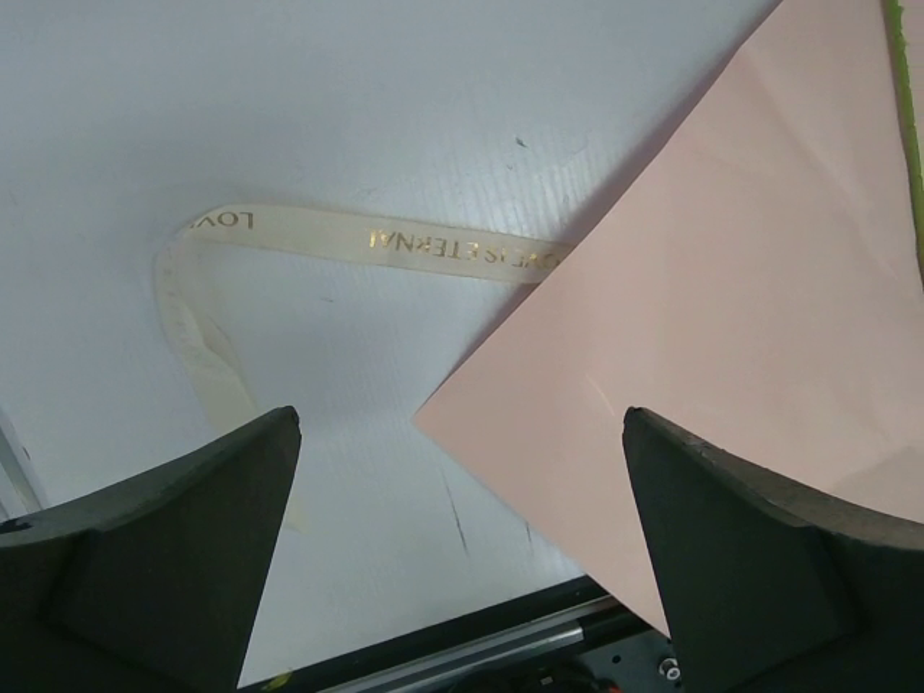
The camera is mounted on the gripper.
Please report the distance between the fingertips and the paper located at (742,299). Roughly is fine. 25 cm
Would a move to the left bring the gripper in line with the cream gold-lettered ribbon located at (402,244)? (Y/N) Y
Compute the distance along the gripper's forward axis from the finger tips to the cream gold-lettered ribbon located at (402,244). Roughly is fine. 14 cm
